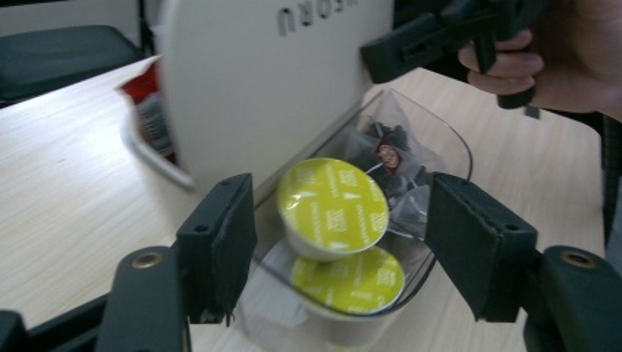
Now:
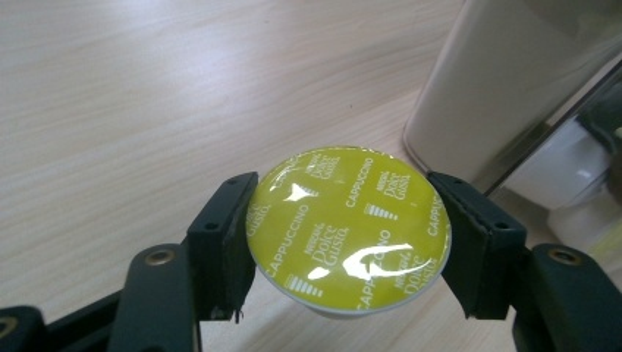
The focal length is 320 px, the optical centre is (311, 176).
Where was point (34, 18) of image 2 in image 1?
out of view
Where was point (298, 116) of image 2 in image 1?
[81, 271]
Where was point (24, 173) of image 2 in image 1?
out of view
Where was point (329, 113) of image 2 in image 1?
[117, 255]
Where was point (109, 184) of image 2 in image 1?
out of view
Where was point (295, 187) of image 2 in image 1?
moved
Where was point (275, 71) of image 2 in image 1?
[62, 220]
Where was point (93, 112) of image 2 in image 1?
out of view
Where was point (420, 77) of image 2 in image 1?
hidden
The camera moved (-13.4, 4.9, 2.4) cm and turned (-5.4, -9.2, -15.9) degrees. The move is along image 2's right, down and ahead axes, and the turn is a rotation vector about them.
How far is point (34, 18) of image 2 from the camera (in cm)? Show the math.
Same point in image 1: out of view, so can't triangulate
Estimated depth ~ 26.6 cm
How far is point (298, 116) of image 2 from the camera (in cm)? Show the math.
Same point in image 1: (81, 271)
Lens distortion: small
With the camera's turn undone = (81, 271) rotated by (5.4, 9.2, 15.9) degrees = (142, 180)
Parallax in x = 142 - 298 = -156 px
Pixels from centre = 142 - 311 = -169 px
Depth = (focal length * move right - pixels from centre * move ahead) / parallax = (320 * (-13.4) - (-169) * 2.4) / (-156) = (-4288 - (-405.6)) / (-156) = -3882.4 / (-156) = 24.9 cm
